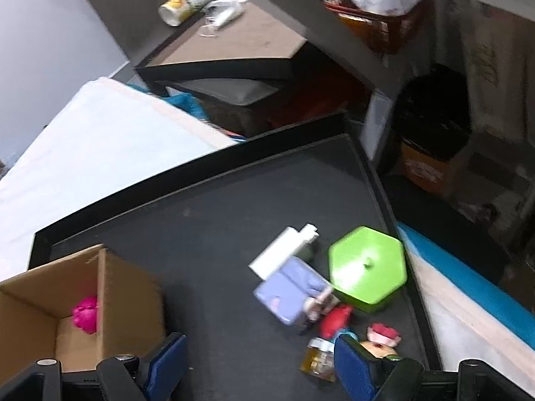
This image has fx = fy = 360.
Input: gripper aperture needed for the green toy at pixel 368,267? A rough figure will do. Spell it out.
Output: Six centimetres.
Input: What's the camera depth reading for the magenta toy at pixel 84,313? A rough figure will do. Spell it out.
Output: Twenty-eight centimetres.
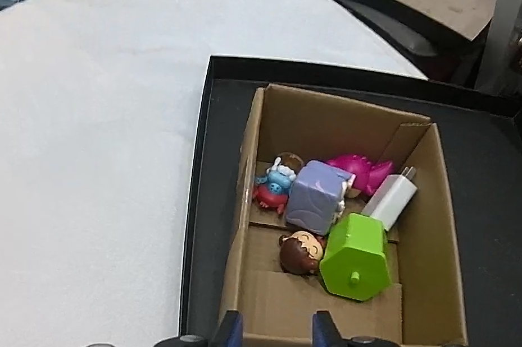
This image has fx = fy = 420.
Input: What's the camera depth reading for the green toy at pixel 353,266? A rough figure will do. Spell it out.
Output: Thirty centimetres.
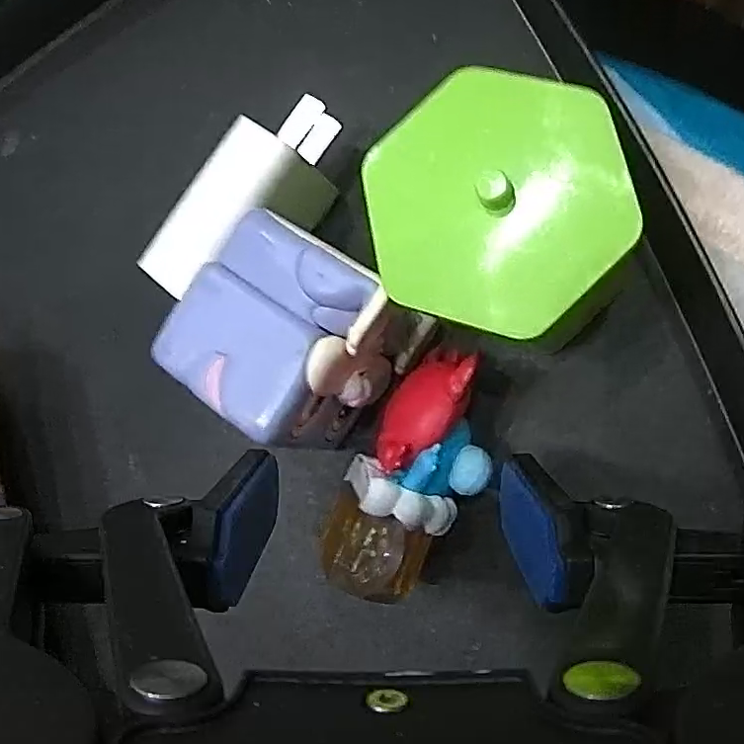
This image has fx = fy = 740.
Input: What's the camera depth reading for the green toy? A rough figure will do. Spell it out.
Output: Thirteen centimetres.
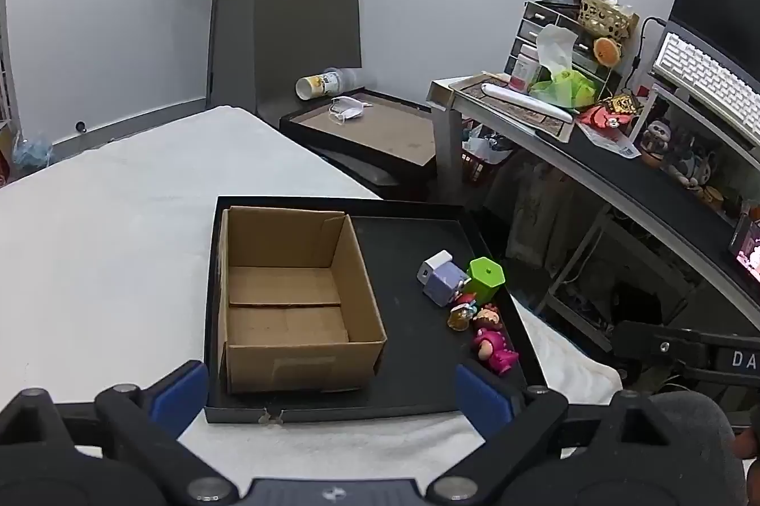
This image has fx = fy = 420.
Input: What's the camera depth reading for the white cloth at pixel 68,282? A rough figure will do. Spell it out.
Output: Forty-seven centimetres.
